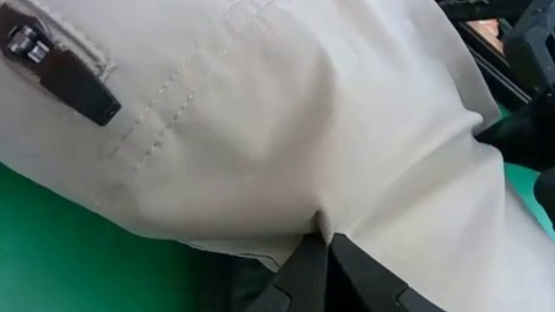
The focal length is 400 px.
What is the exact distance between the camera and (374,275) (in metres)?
0.08

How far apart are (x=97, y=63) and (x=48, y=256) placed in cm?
6.8

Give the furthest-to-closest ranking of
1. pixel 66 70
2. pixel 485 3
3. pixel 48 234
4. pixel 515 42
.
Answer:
1. pixel 485 3
2. pixel 515 42
3. pixel 48 234
4. pixel 66 70

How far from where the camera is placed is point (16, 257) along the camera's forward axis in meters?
0.12

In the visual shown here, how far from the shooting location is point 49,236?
0.426ft

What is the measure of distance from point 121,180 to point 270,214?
44mm

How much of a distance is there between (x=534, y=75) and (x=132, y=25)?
222 mm

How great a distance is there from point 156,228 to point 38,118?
4.2 centimetres

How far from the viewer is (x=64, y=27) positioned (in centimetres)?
10.0

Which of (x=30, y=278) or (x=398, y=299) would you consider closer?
(x=398, y=299)

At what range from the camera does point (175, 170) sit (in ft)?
0.36

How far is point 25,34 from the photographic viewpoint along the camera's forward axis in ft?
0.31

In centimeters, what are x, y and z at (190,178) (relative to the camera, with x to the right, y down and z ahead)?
(-2.5, 0.6, 11.3)

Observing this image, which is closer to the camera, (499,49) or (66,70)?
(66,70)

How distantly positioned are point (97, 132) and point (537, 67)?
233mm

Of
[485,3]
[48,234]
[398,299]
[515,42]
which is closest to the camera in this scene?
[398,299]

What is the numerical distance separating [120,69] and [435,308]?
92 millimetres

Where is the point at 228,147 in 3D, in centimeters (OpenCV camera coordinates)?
(-1.4, -0.2, 11.5)

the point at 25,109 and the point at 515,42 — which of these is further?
the point at 515,42

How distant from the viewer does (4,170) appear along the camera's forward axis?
13.3 cm

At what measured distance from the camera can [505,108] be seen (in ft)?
1.42

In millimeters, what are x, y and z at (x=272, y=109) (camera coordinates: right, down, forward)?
(-2, -14, 124)

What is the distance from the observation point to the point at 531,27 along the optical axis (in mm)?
223
